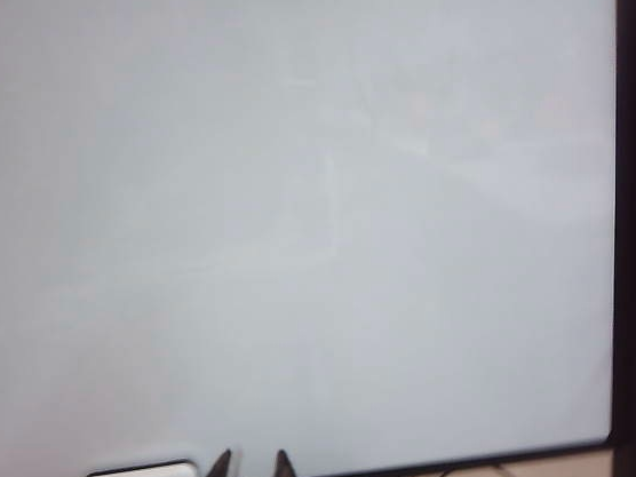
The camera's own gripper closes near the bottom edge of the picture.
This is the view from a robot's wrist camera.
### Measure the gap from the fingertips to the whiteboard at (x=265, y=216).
40.6 centimeters

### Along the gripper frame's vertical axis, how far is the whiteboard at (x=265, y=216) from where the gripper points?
down: 14.6 centimeters

